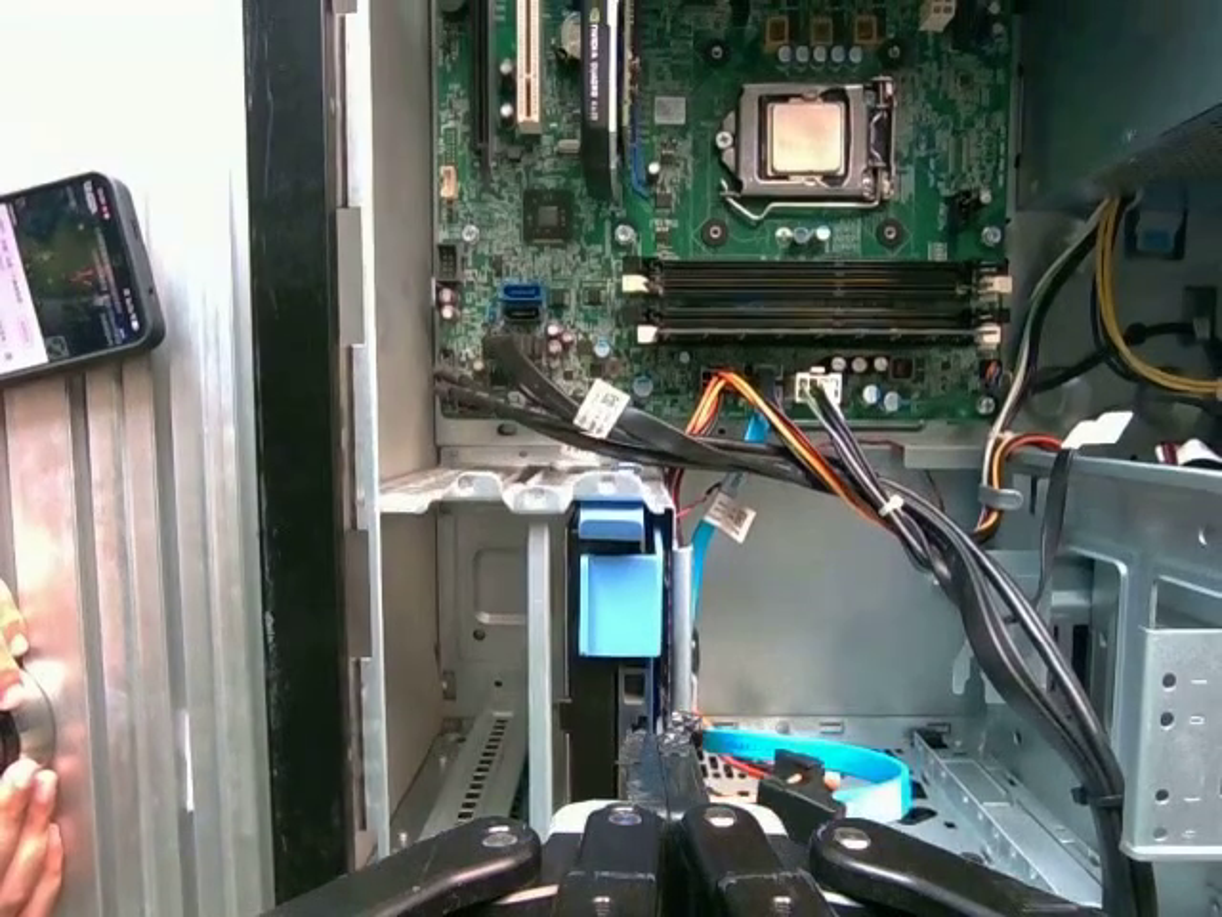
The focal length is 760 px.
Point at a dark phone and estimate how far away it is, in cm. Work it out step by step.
Location: (73, 268)
Endpoints: (41, 186), (85, 362)
Size in the image = sqrt((85 - 41)^2 + (362 - 186)^2) = 181 px
Real size: about 7.8 cm
Distance from the camera = focal length * real size / size in the image = 760 * 7.8 / 181 = 32.8 cm
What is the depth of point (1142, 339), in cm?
33.1
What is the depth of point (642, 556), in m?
0.193
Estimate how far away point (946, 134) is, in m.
0.318
